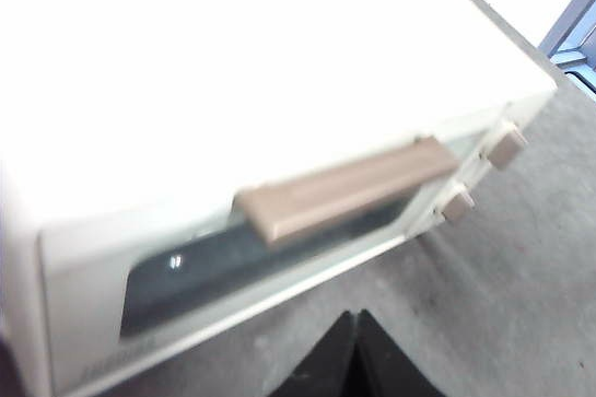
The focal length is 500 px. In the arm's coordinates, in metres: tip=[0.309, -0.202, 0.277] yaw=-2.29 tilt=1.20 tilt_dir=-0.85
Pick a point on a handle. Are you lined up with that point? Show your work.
Handle: pixel (347, 188)
Where the gripper would land if lowered vertically: below the image
Error right in the image ≈ 0.011 m
Error up in the image ≈ 0.109 m
Image right, in the arm's axes = (cos(yaw), sin(yaw)) = (cos(-2.29), sin(-2.29)) = (-0.659, -0.752)
Image up, in the arm's axes = (-sin(yaw), cos(yaw)) = (0.752, -0.659)
Move = error right × image right + error up × image up = 0.011 × (-0.659, -0.752) + 0.109 × (0.752, -0.659) = (0.075, -0.080) m
New position = tip + move = (0.309, -0.202) + (0.075, -0.080) = (0.384, -0.282) m
Length of the move = √(0.075² + (-0.080)²) = 0.110 m
Lined up (within 0.02 m)? 0.110 ≥ 0.02, so no
